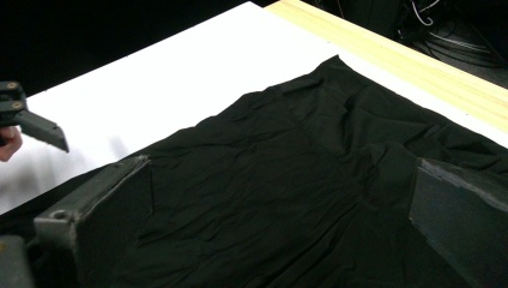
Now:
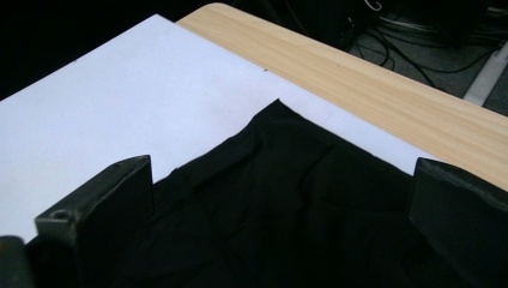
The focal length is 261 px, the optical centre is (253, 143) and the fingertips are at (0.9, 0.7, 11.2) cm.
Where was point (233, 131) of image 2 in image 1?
[307, 71]
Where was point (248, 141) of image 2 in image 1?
[315, 76]
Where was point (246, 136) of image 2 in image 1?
[314, 74]
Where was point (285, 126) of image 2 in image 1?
[340, 70]
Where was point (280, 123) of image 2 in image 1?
[337, 67]
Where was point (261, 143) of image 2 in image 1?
[323, 78]
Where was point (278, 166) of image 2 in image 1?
[333, 91]
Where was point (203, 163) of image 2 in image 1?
[287, 83]
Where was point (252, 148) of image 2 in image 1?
[317, 80]
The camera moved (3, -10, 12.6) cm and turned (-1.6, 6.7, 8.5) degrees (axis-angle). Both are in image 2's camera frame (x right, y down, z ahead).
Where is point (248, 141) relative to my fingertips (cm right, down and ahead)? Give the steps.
Match in image 1: (315, 76)
Lens distortion: small
Corrected for the turn = (315, 76) rotated by (1.6, -6.7, -8.5) degrees = (273, 63)
Shift in y = 63 - 141 = -78 px
Pixels from centre = 63 - 143 = -80 px
Depth = (focal length · move down - pixels from centre · move ahead) / shift = (261 · (-10) - (-80) · 12.6) / (-78) = (-2610 - (-1008)) / (-78) = -1602 / (-78) = 20.5 cm
Right of the camera = (x - centre x) · depth / focal length = (248 - 253) · 20.5 / 261 = -0.4 cm
Down from the camera = (y - centre y) · depth / focal length = (141 - 143) · 20.5 / 261 = -0.2 cm
Offset = (right, down, depth) - fingertips = (-0.4, -0.2, 20.5) - (0.9, 0.7, 11.2) = (-1.3, -0.9, 9.3) cm
Would the fingertips close on that exact spot? no
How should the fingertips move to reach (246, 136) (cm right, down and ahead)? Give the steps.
Match in image 1: (314, 74)
Lens distortion: small
Corrected for the turn = (314, 74) rotated by (1.6, -6.7, -8.5) degrees = (272, 62)
Shift in y = 62 - 136 = -74 px
Pixels from centre = 62 - 143 = -81 px
Depth = (focal length · move down - pixels from centre · move ahead) / shift = (261 · (-10) - (-81) · 12.6) / (-74) = (-2610 - (-1020.6)) / (-74) = -1589.4 / (-74) = 21.5 cm
Right of the camera = (x - centre x) · depth / focal length = (246 - 253) · 21.5 / 261 = -0.6 cm
Down from the camera = (y - centre y) · depth / focal length = (136 - 143) · 21.5 / 261 = -0.6 cm
Offset = (right, down, depth) - fingertips = (-0.6, -0.6, 21.5) - (0.9, 0.7, 11.2) = (-1.5, -1.3, 10.3) cm
Would the fingertips close on that exact spot? no
